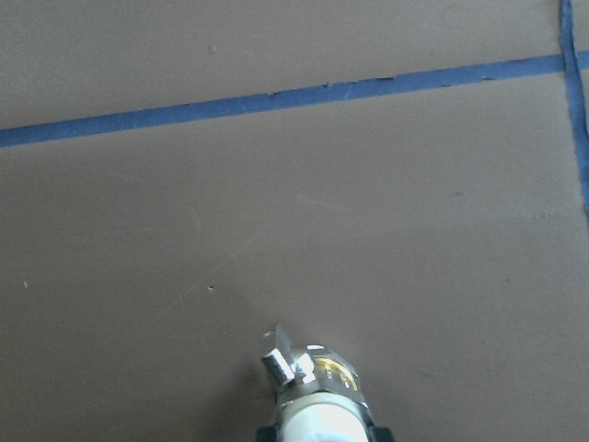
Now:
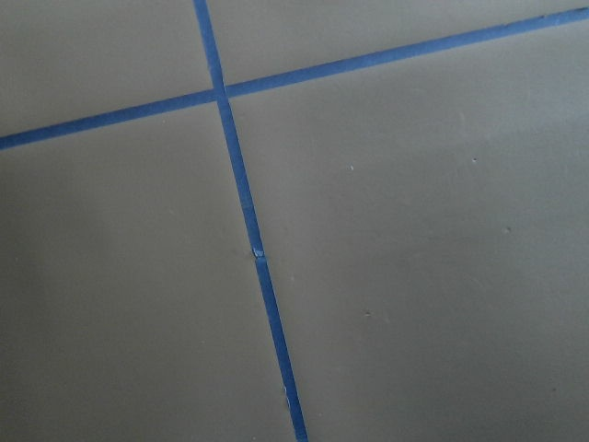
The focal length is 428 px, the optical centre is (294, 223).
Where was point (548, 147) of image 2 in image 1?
[326, 278]
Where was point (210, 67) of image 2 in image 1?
out of view
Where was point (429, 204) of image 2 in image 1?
[137, 350]
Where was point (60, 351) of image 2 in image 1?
out of view
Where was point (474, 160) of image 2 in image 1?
[211, 288]
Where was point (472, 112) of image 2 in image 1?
[212, 216]
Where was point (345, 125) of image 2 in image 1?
[22, 220]
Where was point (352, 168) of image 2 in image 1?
[25, 283]
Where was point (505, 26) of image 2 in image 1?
[269, 96]
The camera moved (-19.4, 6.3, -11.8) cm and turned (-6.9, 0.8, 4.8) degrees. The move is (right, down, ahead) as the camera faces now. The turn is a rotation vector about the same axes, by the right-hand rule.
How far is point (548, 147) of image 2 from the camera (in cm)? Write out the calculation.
In image 1: (326, 278)
Lens distortion: small
With the camera's turn undone = (326, 278) rotated by (6.9, -0.8, -4.8) degrees = (322, 224)
Disparity in x = 322 - 548 = -226 px
Pixels from centre = 322 - 294 = 28 px
Depth = (focal length × move right - pixels from centre × move ahead) / disparity = (428 × (-19.4) - 28 × (-11.8)) / (-226) = (-8303.2 - (-330.4)) / (-226) = -7972.8 / (-226) = 35.3 cm
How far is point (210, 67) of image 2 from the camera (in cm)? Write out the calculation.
In image 1: out of view, so can't triangulate
Depth by eye ≈ 34.3 cm
